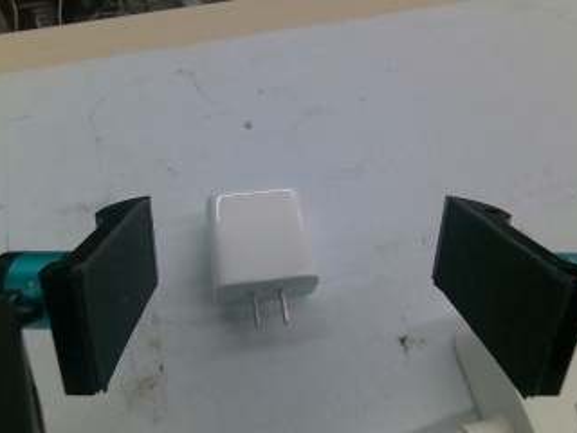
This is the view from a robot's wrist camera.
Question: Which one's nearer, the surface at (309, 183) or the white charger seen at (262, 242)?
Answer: The white charger seen at (262, 242)

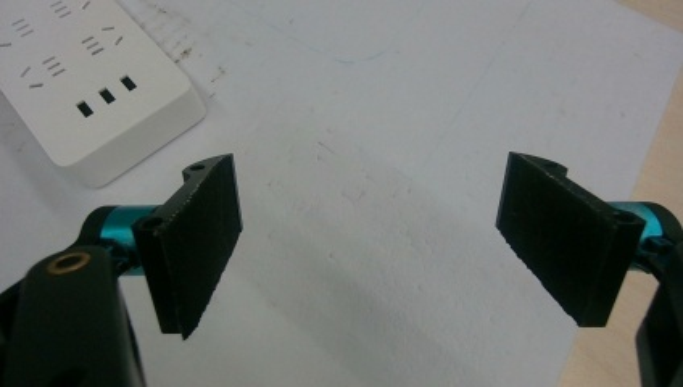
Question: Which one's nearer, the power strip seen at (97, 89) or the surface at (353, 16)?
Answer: The power strip seen at (97, 89)

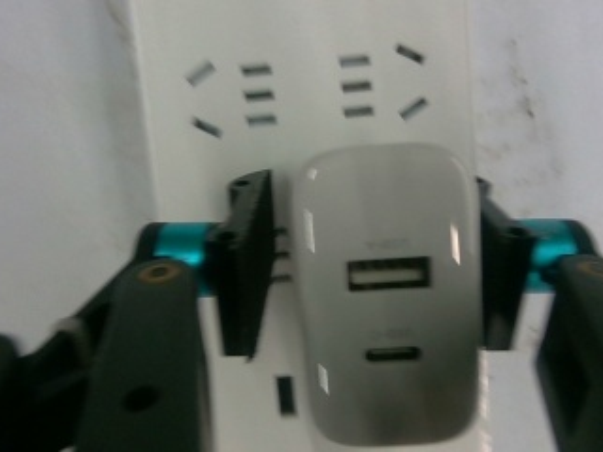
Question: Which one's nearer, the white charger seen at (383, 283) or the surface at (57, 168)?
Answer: The white charger seen at (383, 283)

